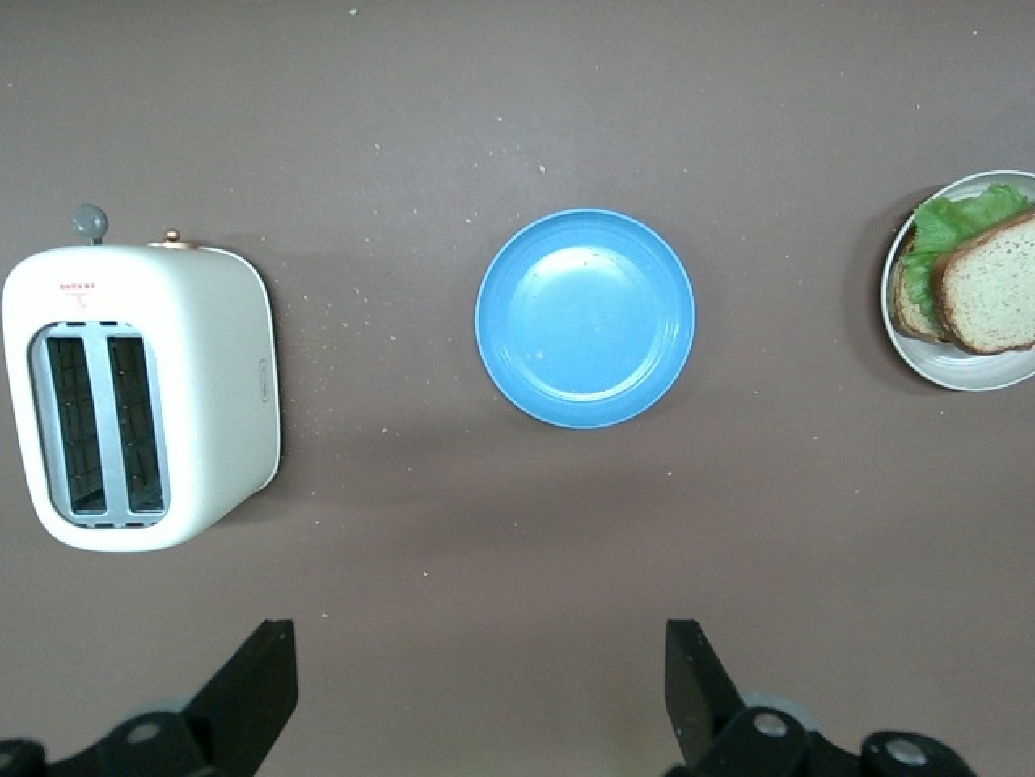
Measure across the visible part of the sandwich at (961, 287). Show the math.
Actual span ≈ 13.1 cm
Opposite edges: (961, 199), (961, 348)
Span in pixels = 348 - 199 = 149 px
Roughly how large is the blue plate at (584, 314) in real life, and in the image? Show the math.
Actual span ≈ 19.9 cm
Opposite edges: (585, 209), (585, 428)
Span in pixels = 428 - 209 = 219 px
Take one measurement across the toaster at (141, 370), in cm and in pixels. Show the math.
Actual span ≈ 21.5 cm
Opposite edges: (128, 246), (161, 547)
Span in pixels = √((161 - 128)² + (547 - 246)²) = 303 px
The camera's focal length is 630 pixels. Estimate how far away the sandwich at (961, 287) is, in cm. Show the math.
Depth = focal length · actual span / span in pixels = 630 · 13.1 / 149 = 55.4 cm
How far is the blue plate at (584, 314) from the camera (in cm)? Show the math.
Depth = focal length · actual span / span in pixels = 630 · 19.9 / 219 = 57.2 cm
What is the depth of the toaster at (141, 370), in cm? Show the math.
Depth = focal length · actual span / span in pixels = 630 · 21.5 / 303 = 44.7 cm
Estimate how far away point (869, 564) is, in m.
0.642
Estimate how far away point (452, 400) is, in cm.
60.4
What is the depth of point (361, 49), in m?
0.544
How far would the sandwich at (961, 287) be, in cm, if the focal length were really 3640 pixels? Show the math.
Depth = focal length · actual span / span in pixels = 3640 · 13.1 / 149 = 320.0 cm
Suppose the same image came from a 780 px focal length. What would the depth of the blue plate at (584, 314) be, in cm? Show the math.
Depth = focal length · actual span / span in pixels = 780 · 19.9 / 219 = 70.9 cm
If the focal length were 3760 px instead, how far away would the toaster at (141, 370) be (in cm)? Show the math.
Depth = focal length · actual span / span in pixels = 3760 · 21.5 / 303 = 266.8 cm
